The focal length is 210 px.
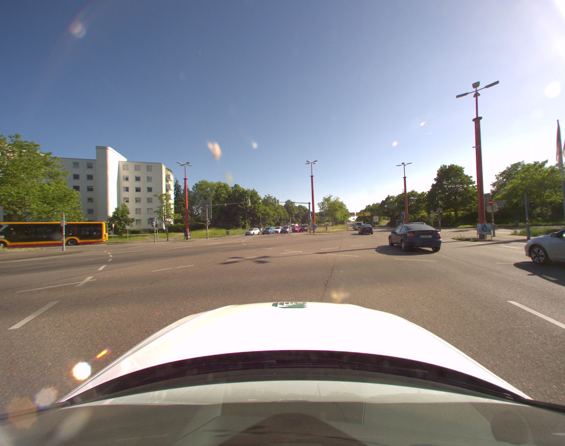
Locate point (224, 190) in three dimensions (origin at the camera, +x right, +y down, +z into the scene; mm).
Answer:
(-21863, -10847, 74649)

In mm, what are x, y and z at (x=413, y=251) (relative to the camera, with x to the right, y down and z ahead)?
(6398, 1470, 10665)

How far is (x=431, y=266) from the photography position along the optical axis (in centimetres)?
704

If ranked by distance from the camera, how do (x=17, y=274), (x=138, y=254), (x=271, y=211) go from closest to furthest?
(x=17, y=274)
(x=138, y=254)
(x=271, y=211)

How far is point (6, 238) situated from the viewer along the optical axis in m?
25.2

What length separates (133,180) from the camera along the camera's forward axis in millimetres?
54110

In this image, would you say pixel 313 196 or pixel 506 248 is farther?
pixel 313 196

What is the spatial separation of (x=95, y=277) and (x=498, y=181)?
3359 inches

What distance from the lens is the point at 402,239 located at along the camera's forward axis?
11.3 meters

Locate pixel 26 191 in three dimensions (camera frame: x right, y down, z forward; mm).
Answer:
(-36346, -4125, 29507)

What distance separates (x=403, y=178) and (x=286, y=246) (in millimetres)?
35431

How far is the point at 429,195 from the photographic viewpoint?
163ft

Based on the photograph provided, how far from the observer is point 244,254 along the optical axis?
10826 millimetres

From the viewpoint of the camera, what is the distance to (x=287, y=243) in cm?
1730

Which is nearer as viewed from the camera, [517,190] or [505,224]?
[505,224]

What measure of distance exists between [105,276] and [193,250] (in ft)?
25.5

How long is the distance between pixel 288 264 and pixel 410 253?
6.20 metres

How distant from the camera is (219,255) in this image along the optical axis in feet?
35.9

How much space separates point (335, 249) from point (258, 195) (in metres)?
52.4

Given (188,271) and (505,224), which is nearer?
(188,271)

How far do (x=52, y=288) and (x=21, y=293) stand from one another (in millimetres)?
512

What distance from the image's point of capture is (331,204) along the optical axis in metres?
71.8

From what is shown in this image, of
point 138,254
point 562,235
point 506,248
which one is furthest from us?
point 138,254
